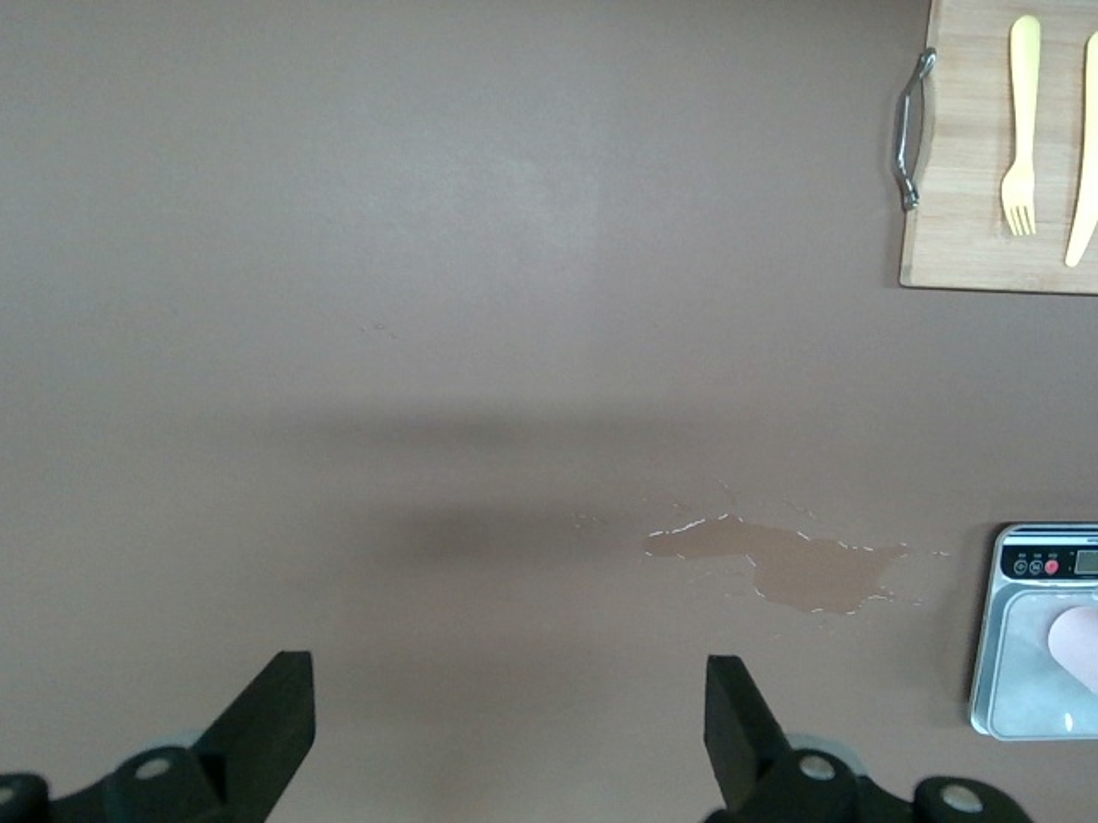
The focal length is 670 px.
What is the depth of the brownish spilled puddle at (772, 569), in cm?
60.5
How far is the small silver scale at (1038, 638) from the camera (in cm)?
61.7
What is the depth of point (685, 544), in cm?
56.8
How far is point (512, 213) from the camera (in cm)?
50.6
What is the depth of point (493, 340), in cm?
52.3
